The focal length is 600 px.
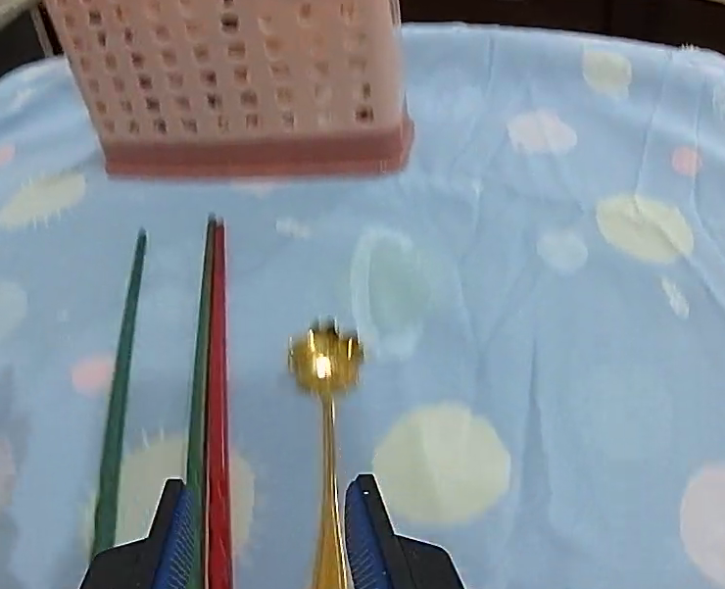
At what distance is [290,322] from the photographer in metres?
0.248

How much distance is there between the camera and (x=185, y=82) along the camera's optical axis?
0.294 m

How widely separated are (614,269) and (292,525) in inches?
6.87

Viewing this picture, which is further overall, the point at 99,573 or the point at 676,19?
the point at 676,19

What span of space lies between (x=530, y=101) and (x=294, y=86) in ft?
0.521

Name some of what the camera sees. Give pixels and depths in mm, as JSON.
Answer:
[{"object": "pink caddy", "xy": [233, 51], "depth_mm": 281}, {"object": "green chopstick", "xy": [196, 436], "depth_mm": 210}, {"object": "counter", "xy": [706, 301], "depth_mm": 238}, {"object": "gold spoon", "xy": [326, 472], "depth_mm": 198}]

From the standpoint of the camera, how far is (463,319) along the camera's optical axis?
242 millimetres

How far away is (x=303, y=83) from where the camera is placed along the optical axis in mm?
290

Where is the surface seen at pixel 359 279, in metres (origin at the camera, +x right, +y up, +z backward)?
(-0.001, 0.006, -0.263)

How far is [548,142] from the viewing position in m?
0.332

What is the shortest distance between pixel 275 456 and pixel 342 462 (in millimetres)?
24

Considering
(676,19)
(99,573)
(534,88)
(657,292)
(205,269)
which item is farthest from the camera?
(676,19)

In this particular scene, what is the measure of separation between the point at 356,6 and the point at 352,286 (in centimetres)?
13.0

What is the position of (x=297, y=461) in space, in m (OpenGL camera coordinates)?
(-0.022, -0.057, -0.202)

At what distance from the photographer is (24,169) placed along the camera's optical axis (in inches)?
14.57

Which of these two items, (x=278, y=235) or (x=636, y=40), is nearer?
(x=278, y=235)

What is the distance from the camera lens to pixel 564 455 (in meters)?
0.196

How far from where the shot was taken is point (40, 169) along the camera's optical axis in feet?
1.200
